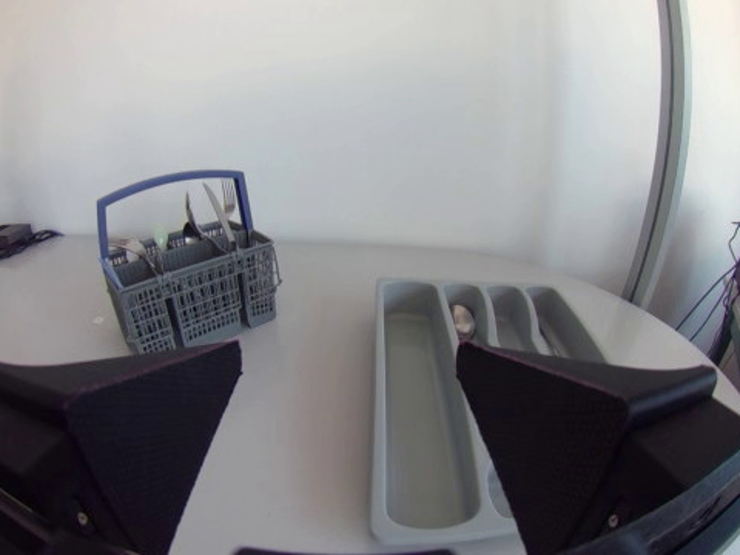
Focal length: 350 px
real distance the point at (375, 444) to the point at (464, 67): 70 cm
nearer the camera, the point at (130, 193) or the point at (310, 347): The point at (130, 193)
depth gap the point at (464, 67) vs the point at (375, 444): 35 cm
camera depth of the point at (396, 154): 70 cm
